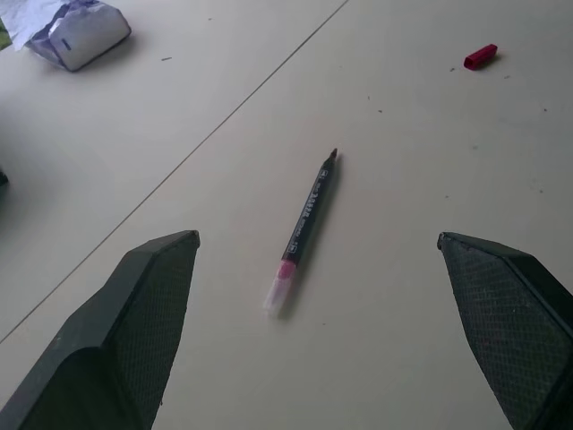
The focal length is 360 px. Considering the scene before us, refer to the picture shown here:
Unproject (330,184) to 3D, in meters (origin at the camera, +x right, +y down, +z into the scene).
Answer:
(0.030, -0.022, 0.244)

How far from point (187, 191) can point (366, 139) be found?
138mm

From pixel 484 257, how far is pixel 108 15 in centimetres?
46.9

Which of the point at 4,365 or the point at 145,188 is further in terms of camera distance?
the point at 145,188

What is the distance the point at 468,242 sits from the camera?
0.089m

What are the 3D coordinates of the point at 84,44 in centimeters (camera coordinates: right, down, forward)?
(-22.9, -19.6, 39.5)

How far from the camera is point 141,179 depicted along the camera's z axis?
0.914 feet

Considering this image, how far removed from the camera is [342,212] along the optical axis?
22.9 centimetres

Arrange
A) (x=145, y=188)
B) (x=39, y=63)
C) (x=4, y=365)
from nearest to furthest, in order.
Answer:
(x=4, y=365) → (x=145, y=188) → (x=39, y=63)

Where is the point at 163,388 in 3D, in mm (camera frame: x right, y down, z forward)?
(-27, 37, 76)

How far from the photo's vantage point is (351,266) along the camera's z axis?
208 millimetres

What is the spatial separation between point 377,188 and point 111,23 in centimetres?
37.4

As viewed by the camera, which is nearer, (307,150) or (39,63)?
(307,150)

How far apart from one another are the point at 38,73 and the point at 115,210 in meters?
0.274

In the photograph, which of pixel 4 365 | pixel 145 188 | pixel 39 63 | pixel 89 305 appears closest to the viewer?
pixel 89 305

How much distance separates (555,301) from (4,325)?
29.4 centimetres

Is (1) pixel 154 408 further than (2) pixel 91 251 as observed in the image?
No

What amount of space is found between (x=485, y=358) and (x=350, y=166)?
0.184 meters

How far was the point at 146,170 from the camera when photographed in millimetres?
283

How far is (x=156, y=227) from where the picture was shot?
0.822 feet

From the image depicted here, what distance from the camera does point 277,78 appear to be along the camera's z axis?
32.6 centimetres

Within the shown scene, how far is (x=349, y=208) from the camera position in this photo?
23.0cm

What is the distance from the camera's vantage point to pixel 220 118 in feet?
1.002
